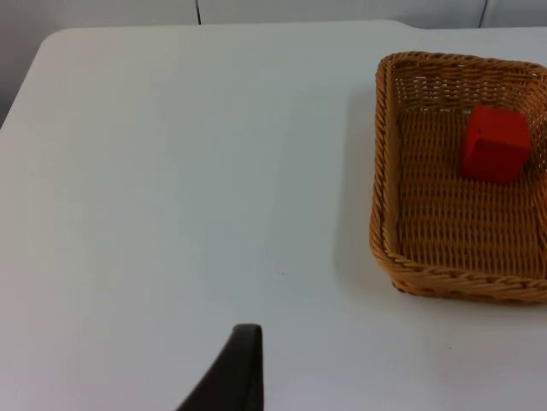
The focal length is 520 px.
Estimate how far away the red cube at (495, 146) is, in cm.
49.8
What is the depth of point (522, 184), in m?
0.526
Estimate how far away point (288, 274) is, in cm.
47.4
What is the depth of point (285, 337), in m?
0.434
